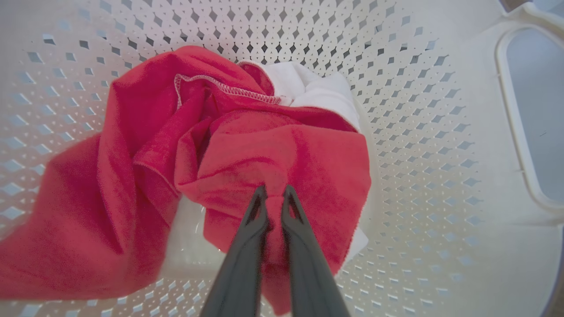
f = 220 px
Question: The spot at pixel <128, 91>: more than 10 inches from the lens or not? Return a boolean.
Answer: False

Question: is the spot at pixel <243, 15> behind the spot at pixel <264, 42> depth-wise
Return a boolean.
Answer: False

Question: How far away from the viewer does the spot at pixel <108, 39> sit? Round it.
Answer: 6 inches

